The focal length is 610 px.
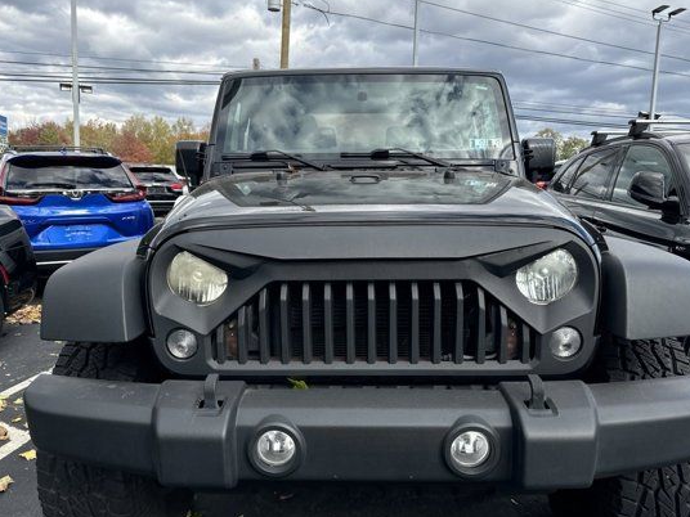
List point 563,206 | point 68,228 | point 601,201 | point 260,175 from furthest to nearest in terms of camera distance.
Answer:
point 68,228, point 601,201, point 260,175, point 563,206

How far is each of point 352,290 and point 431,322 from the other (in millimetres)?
278

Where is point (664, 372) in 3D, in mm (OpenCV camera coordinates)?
(1052, 375, 1990)

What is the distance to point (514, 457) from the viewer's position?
1.70 metres

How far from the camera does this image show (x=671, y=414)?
1747 mm

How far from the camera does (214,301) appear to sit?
1934mm

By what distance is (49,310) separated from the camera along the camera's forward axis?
1.95 metres

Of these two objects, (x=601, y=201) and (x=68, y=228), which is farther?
(x=68, y=228)

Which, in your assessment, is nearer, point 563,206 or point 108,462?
point 108,462

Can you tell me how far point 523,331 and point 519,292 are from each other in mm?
122

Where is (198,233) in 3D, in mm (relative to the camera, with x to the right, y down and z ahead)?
(-463, -79, 1934)

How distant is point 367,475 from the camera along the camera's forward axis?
5.68 feet

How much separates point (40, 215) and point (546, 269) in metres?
6.25

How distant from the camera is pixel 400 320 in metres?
1.97

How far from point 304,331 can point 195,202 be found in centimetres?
78

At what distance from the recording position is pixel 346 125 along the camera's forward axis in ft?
10.9

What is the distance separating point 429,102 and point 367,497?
2079 millimetres

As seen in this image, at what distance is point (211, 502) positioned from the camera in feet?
9.54

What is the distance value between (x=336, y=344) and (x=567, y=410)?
718mm

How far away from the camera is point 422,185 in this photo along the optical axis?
8.19ft

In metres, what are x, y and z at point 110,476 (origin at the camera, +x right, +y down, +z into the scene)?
(-0.80, 0.75, 2.06)

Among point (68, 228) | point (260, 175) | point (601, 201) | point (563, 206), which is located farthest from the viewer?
point (68, 228)
